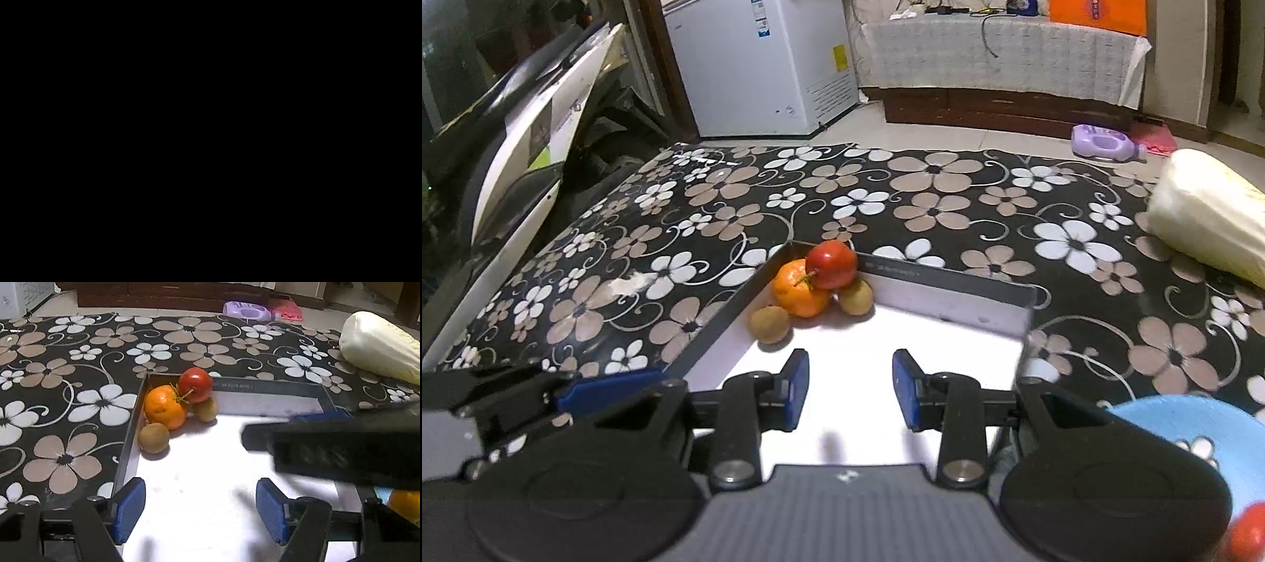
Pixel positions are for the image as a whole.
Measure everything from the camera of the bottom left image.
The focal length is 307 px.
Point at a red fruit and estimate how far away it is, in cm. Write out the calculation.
Location: (195, 384)
Endpoints: (179, 393), (211, 377)
Span in pixels = sqrt((211 - 179)**2 + (393 - 377)**2) = 36 px
Actual span ~ 3.2 cm
Depth = focal length * actual span / span in pixels = 307 * 3.2 / 36 = 27.3 cm
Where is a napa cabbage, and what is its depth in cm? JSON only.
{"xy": [391, 357], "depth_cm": 37.6}
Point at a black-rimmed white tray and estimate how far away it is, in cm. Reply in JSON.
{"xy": [284, 392], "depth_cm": 28.9}
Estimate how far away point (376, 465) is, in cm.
8.3
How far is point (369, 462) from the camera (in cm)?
8.6
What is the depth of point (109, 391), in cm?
32.3
